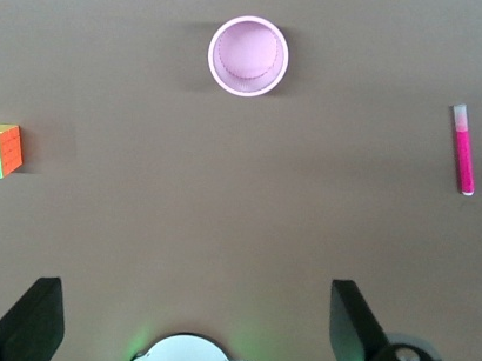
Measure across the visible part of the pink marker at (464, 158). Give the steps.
Real size ≈ 13.1 cm
Endpoints: (460, 104), (468, 196)
Size in the image = √((468 − 460)² + (196 − 104)²) = 92 px
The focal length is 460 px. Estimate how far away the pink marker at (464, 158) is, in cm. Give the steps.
Distance = focal length × real size ÷ size in the image = 460 × 13.1 ÷ 92 = 65.5 cm
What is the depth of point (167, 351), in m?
0.713
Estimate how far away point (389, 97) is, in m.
0.617
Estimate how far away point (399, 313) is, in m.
0.707
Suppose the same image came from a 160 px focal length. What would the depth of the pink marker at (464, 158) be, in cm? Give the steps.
Distance = focal length × real size ÷ size in the image = 160 × 13.1 ÷ 92 = 22.8 cm
